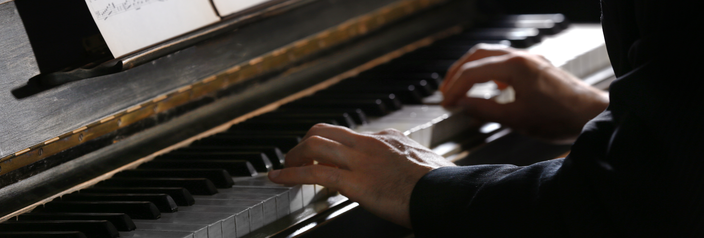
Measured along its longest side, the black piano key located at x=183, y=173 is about eighty-five millimetres.
